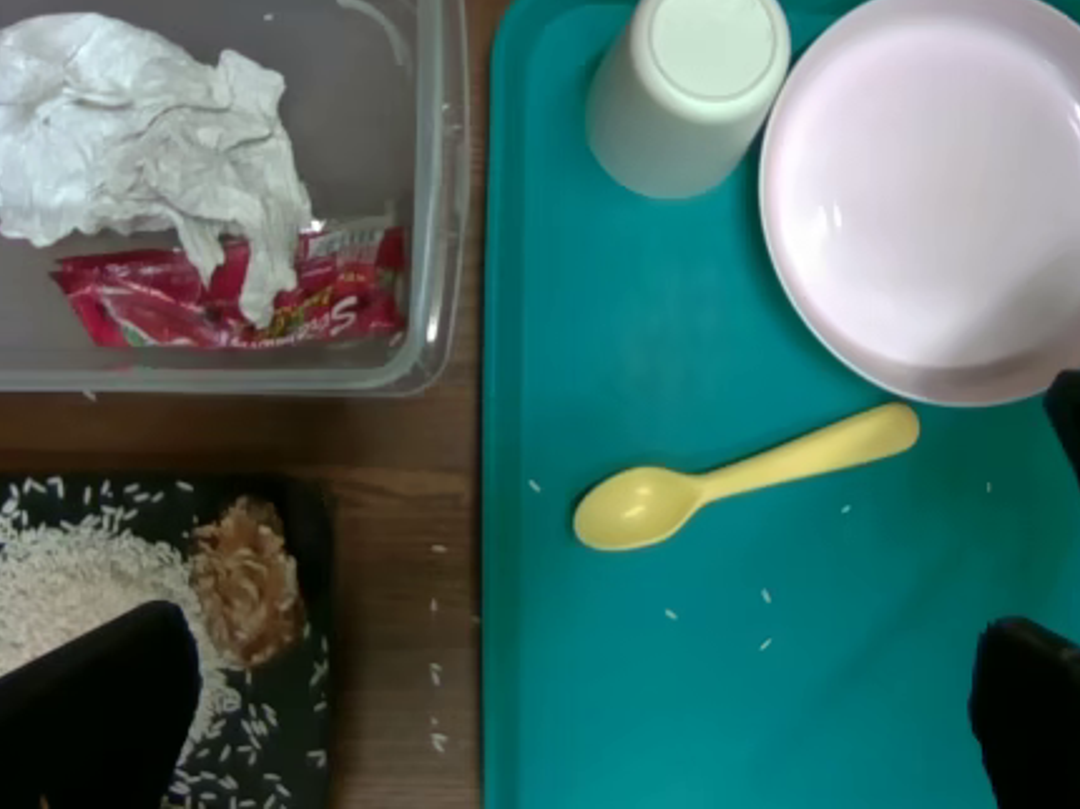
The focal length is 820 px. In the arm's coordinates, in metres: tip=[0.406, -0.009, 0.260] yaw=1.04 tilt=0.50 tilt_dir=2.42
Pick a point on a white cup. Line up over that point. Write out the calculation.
White cup: pixel (694, 66)
Where the gripper would land: (524, 455)
Error right in the picture ≈ 0.055 m
Error up in the picture ≈ 0.140 m
Picture right, in the arm's axes = (cos(yaw), sin(yaw)) = (cos(1.04), sin(1.04)) = (0.506, 0.862)
Picture up, in the arm's axes = (-sin(yaw), cos(yaw)) = (-0.862, 0.506)
Move = error right × picture right + error up × picture up = 0.055 × (0.506, 0.862) + 0.140 × (-0.862, 0.506) = (-0.093, 0.118) m
New position = tip + move = (0.406, -0.009) + (-0.093, 0.118) = (0.313, 0.109) m
Distance to move = √((-0.093)² + 0.118²) = 0.150 m
Lined up before moving (within 0.02 m)? 0.150 ≥ 0.02, so no
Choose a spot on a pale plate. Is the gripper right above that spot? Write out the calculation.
Pale plate: pixel (963, 172)
Where the gripper would land: (524, 455)
Error right in the picture ≈ 0.200 m
Error up in the picture ≈ 0.131 m
Picture right, in the arm's axes = (cos(yaw), sin(yaw)) = (cos(1.04), sin(1.04)) = (0.506, 0.862)
Picture up, in the arm's axes = (-sin(yaw), cos(yaw)) = (-0.862, 0.506)
Move = error right × picture right + error up × picture up = 0.200 × (0.506, 0.862) + 0.131 × (-0.862, 0.506) = (-0.012, 0.239) m
New position = tip + move = (0.406, -0.009) + (-0.012, 0.239) = (0.394, 0.230) m
Distance to move = √((-0.012)² + 0.239²) = 0.239 m
Lined up (within 0.02 m)? 0.239 ≥ 0.02, so no
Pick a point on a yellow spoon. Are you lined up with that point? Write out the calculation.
Yellow spoon: pixel (631, 511)
Where the gripper would land: (524, 455)
Error right in the picture ≈ 0.046 m
Error up in the picture ≈ -0.023 m
Picture right, in the arm's axes = (cos(yaw), sin(yaw)) = (cos(1.04), sin(1.04)) = (0.506, 0.862)
Picture up, in the arm's axes = (-sin(yaw), cos(yaw)) = (-0.862, 0.506)
Move = error right × picture right + error up × picture up = 0.046 × (0.506, 0.862) + (-0.023) × (-0.862, 0.506) = (0.043, 0.028) m
New position = tip + move = (0.406, -0.009) + (0.043, 0.028) = (0.449, 0.019) m
Distance to move = √(0.043² + 0.028²) = 0.051 m
Lined up (within 0.02 m)? 0.051 ≥ 0.02, so no
